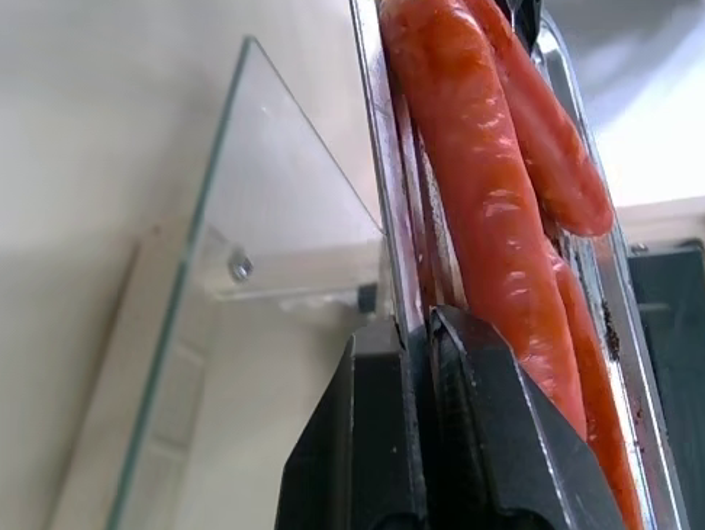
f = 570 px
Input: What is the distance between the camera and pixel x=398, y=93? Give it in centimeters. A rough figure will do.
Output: 12 cm
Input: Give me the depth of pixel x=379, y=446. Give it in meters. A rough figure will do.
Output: 0.06 m
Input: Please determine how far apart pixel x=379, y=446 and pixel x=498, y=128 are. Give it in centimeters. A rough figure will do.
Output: 7 cm
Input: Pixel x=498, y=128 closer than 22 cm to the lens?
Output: Yes
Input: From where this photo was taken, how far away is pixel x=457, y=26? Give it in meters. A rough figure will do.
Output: 0.11 m
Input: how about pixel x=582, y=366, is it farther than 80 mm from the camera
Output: Yes
